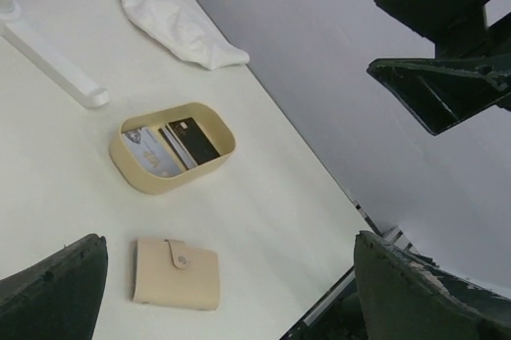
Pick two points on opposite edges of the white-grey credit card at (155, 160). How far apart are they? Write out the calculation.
Physical size ≈ 8.1 cm
Opposite edges: (133, 130), (168, 177)
Size in pixels = √((168 − 133)² + (177 − 130)²) = 59 px
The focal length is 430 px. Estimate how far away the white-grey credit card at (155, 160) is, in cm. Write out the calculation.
Depth = focal length × physical size / size in pixels = 430 × 8.1 / 59 = 59.0 cm
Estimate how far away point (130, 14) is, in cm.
72.6
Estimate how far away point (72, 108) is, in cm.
55.7
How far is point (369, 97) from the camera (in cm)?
82.0
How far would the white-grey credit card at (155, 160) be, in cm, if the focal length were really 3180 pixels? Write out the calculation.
Depth = focal length × physical size / size in pixels = 3180 × 8.1 / 59 = 436.6 cm
